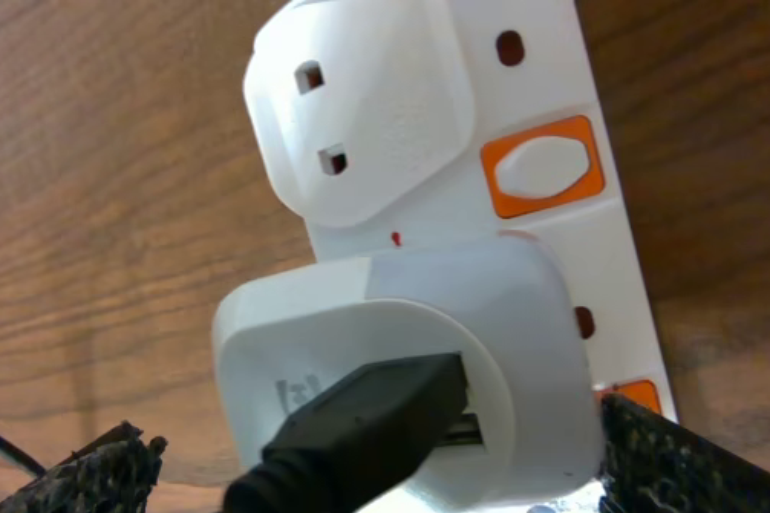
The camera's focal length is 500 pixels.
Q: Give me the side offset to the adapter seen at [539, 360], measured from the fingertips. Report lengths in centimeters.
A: 3 cm to the right
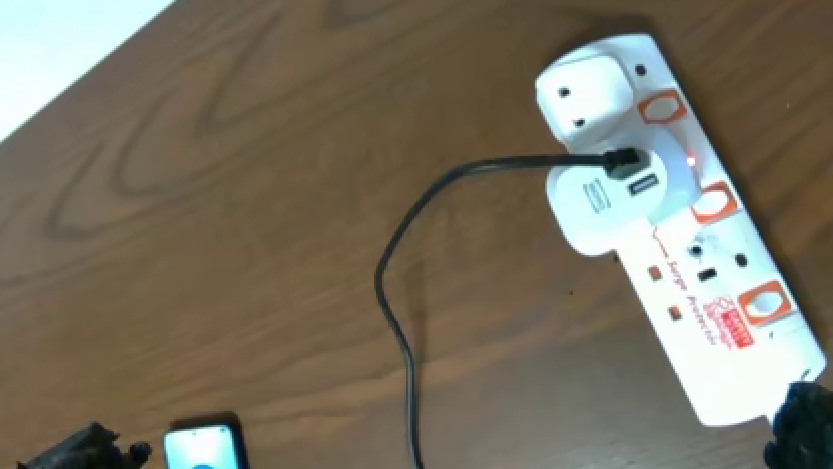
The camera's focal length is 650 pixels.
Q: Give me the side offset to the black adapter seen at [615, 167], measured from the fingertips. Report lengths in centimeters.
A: 9 cm to the right
